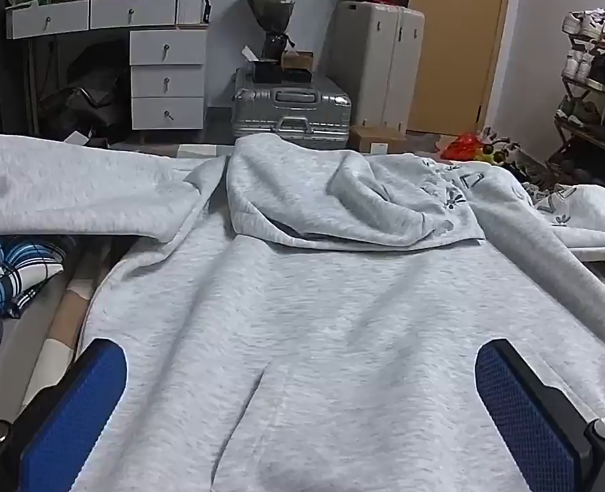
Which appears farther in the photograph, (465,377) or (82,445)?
(465,377)

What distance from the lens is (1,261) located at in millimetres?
230

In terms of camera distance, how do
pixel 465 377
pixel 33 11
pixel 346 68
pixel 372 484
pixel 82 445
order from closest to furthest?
pixel 82 445, pixel 372 484, pixel 465 377, pixel 33 11, pixel 346 68

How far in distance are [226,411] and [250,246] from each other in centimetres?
18.0

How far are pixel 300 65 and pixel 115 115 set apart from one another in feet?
2.900

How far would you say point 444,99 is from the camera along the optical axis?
2.219m

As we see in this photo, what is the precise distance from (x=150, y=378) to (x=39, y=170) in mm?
215

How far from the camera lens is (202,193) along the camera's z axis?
40.7 centimetres

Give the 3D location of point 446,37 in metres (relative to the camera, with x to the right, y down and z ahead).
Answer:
(0.821, -1.169, 2.012)

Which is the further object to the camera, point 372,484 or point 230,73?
point 230,73

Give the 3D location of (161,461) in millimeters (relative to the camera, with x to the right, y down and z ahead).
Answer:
(-76, 119, 194)

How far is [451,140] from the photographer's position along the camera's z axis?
2.275 m

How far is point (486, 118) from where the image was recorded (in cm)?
231.5

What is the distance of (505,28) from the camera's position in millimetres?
1996

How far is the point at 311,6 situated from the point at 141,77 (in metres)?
0.937

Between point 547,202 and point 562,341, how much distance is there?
13.36 inches

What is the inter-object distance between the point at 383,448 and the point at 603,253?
0.416 m

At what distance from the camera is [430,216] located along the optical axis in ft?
1.408

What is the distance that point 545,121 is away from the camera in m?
1.860

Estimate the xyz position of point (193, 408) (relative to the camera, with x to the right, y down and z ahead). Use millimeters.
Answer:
(-66, 99, 230)

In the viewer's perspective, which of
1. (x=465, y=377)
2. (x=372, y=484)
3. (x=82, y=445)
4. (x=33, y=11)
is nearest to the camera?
(x=82, y=445)

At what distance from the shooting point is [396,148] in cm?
166.5

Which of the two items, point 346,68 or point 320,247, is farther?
point 346,68
